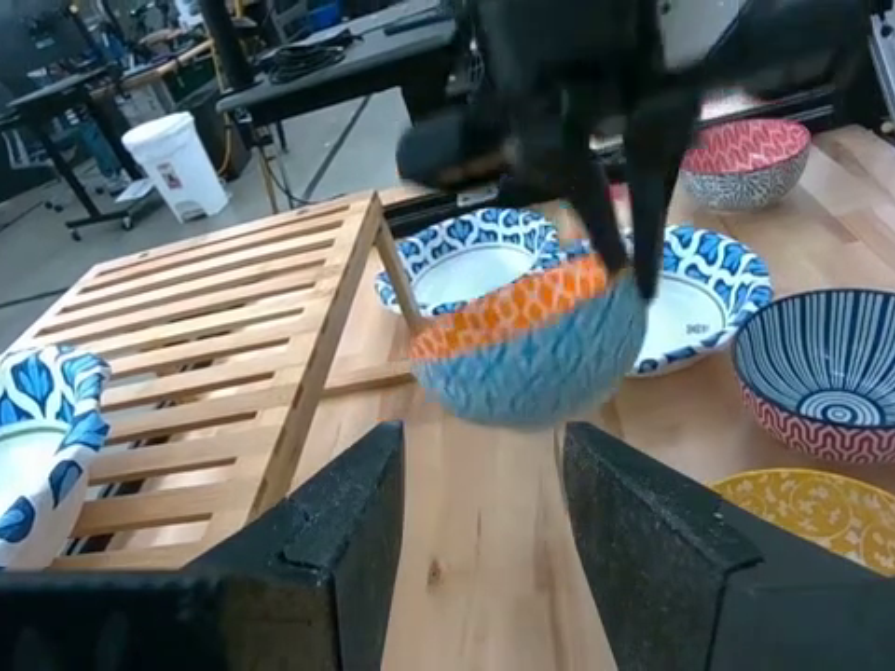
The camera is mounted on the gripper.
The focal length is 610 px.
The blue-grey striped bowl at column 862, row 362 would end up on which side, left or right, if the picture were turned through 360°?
right
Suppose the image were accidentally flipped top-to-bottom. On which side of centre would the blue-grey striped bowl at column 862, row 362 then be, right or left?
right
